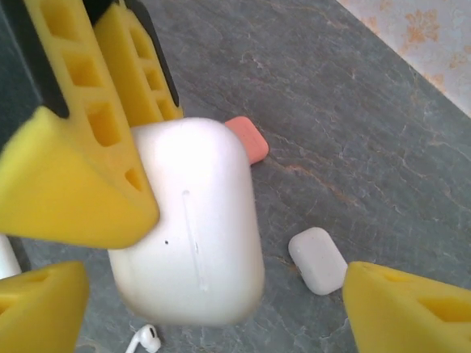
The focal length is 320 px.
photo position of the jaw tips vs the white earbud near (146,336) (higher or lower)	Higher.
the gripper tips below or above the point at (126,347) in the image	Above.
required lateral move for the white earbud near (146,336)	Left.
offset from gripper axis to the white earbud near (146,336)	Left 5.7 cm, down 17.1 cm.
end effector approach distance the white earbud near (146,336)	9.8 cm.
